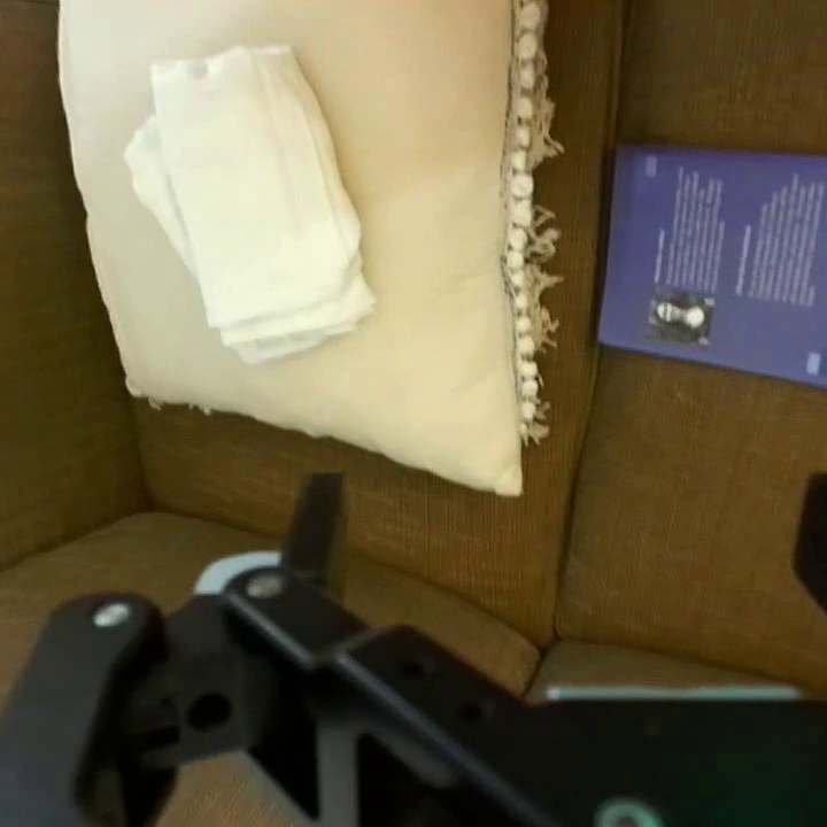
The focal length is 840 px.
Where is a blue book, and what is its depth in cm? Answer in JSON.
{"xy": [779, 250], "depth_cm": 59.8}
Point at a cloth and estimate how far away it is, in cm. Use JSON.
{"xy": [233, 164], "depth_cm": 56.2}
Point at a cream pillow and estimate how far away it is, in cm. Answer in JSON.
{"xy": [417, 388], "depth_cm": 65.7}
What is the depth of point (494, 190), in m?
0.608
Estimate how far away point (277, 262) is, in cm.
58.3
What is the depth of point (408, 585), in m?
0.838
